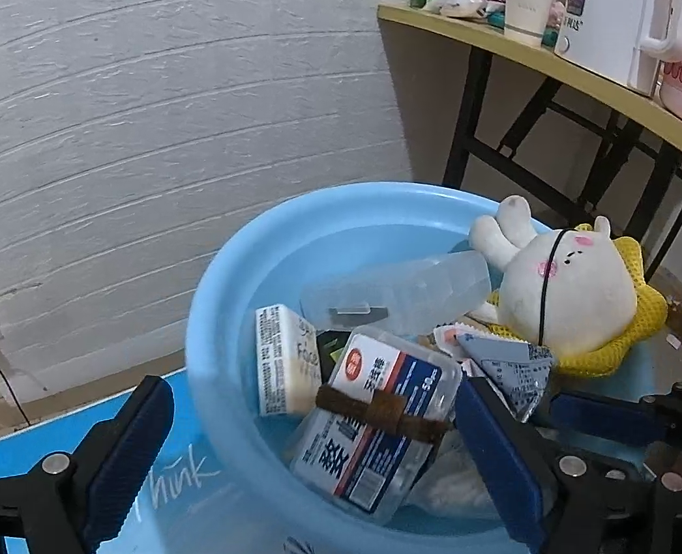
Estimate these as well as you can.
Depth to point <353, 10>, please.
approx. 0.554 meters
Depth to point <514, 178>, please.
approx. 0.650 meters
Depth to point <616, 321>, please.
approx. 0.171 meters
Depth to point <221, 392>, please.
approx. 0.155 meters
